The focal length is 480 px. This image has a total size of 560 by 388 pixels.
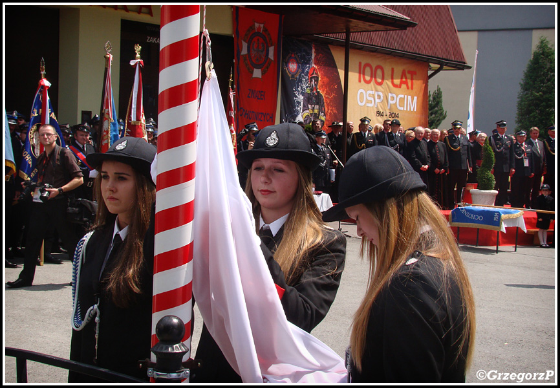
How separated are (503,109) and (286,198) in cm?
4396

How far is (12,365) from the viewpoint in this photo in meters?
3.95

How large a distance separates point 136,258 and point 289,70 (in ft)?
47.5

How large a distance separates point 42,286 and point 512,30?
42279 millimetres

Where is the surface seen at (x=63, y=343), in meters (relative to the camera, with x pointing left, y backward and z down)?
(2.02, -4.45, 1.39)

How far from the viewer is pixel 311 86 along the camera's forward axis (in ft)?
55.7

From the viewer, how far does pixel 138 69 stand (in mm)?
8711

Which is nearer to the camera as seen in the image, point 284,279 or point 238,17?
point 284,279

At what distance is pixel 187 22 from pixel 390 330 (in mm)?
1292

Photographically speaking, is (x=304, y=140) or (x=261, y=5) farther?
(x=261, y=5)

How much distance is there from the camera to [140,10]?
41.7 feet

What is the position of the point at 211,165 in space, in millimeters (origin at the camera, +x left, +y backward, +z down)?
(277, -1939, -114)

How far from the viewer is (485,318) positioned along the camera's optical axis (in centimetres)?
569

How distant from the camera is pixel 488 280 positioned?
7.62 meters

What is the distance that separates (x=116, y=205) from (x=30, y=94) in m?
11.5

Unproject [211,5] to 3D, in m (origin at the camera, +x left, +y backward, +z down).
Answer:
(1.93, -13.55, -5.34)

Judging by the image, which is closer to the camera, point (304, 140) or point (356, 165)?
point (356, 165)

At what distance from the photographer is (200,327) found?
4.94 m

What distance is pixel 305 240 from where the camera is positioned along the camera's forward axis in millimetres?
2264

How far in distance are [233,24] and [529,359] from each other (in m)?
12.3

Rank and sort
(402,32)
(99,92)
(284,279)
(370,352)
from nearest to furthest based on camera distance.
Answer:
(370,352) → (284,279) → (99,92) → (402,32)

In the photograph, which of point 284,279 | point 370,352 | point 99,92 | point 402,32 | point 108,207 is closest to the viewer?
point 370,352

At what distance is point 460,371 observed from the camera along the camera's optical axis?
160 centimetres
